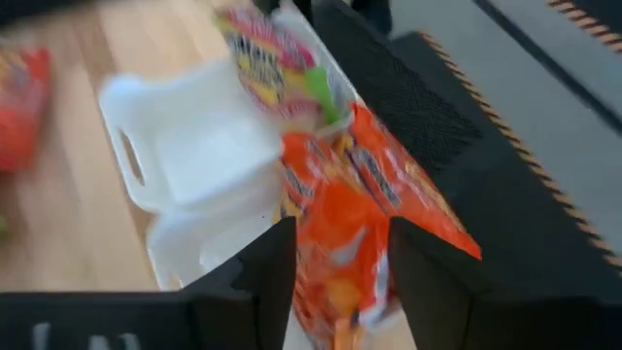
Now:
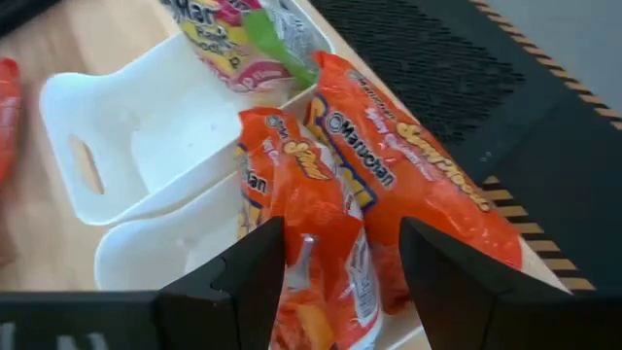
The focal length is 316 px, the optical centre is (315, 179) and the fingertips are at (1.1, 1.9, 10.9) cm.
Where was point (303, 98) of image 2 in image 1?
[335, 133]
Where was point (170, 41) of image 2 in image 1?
[214, 64]
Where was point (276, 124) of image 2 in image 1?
[314, 149]
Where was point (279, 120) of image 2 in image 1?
[314, 145]
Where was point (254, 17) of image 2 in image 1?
[314, 72]
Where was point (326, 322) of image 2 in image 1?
[356, 288]
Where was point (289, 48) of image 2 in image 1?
[330, 95]
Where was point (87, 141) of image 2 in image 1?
[129, 134]
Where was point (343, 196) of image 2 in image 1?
[371, 209]
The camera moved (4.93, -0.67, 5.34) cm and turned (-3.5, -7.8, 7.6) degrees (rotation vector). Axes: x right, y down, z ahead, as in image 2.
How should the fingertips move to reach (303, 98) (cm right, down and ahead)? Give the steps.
Match in image 1: (335, 133)
Lens distortion: small
With the camera's turn undone = (335, 133) rotated by (3.5, 7.8, -7.6) degrees = (371, 107)
Parallax in x = 371 − 303 = 68 px
Pixels from centre = 371 − 315 = 56 px
Depth = (focal length × move right − pixels from centre × move ahead) / parallax = (316 × 4.93 − 56 × 5.34) / 68 = (1557.88 − 299.04) / 68 = 1258.84 / 68 = 18.5 cm
Right of the camera = (x − centre x) × depth / focal length = (303 − 315) × 18.5 / 316 = -0.7 cm
Down from the camera = (y − centre y) × depth / focal length = (98 − 179) × 18.5 / 316 = -4.7 cm
Offset = (right, down, depth) − fingertips = (-0.7, -4.7, 18.5) − (1.1, 1.9, 10.9) = (-1.8, -6.6, 7.6) cm
Between the fingers? no
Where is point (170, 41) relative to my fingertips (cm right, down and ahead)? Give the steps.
Match in image 1: (214, 64)
Lens distortion: small
With the camera's turn undone = (214, 64) rotated by (3.5, 7.8, -7.6) degrees = (243, 58)
Parallax in x = 243 − 170 = 73 px
Pixels from centre = 243 − 315 = -72 px
Depth = (focal length × move right − pixels from centre × move ahead) / parallax = (316 × 4.93 − (-72) × 5.34) / 73 = (1557.88 − (-384.48)) / 73 = 1942.36 / 73 = 26.6 cm
Right of the camera ≈ -12.3 cm
Down from the camera ≈ -11.8 cm
Offset = (right, down, depth) − fingertips = (-12.3, -11.8, 26.6) − (1.1, 1.9, 10.9) = (-13.4, -13.7, 15.7) cm
Between the fingers? no
